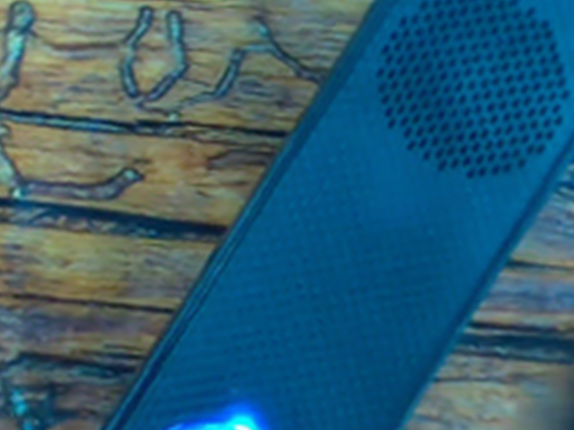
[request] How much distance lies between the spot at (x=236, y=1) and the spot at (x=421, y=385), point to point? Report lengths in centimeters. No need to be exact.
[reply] They're about 12 cm apart.
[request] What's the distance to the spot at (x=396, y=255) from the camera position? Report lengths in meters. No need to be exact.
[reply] Close to 0.29 m.
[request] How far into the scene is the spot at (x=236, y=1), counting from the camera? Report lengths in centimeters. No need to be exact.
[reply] I'd estimate 33 cm.
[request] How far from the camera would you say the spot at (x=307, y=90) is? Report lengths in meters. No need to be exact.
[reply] 0.34 m.
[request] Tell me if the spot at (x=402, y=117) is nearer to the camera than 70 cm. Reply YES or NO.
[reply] YES.
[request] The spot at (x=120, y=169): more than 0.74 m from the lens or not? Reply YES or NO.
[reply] NO.
